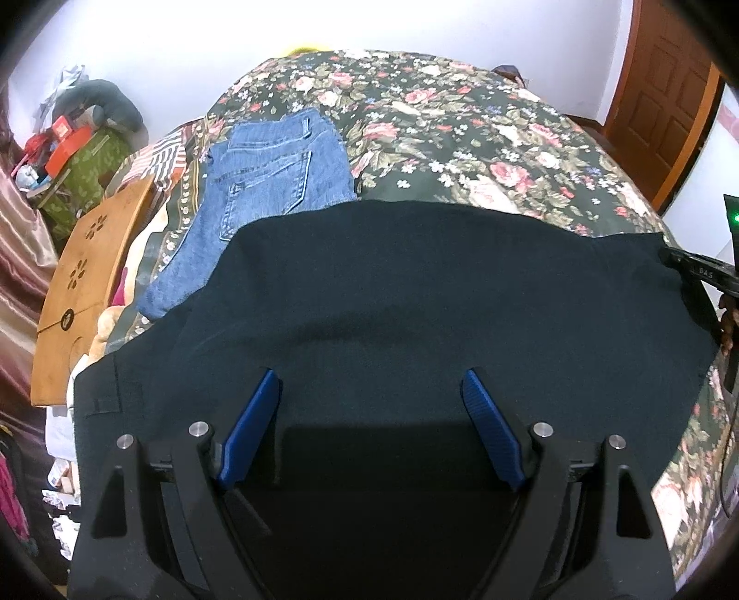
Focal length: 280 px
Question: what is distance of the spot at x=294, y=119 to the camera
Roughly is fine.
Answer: Roughly 0.36 metres

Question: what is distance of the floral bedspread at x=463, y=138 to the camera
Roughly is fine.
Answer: Roughly 0.30 metres

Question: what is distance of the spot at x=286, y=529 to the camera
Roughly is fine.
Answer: Roughly 0.08 metres

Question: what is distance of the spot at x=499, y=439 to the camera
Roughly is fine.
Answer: Roughly 0.07 metres

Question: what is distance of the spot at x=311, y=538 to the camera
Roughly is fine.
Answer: Roughly 0.08 metres

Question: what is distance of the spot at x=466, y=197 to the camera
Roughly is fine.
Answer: Roughly 0.21 metres

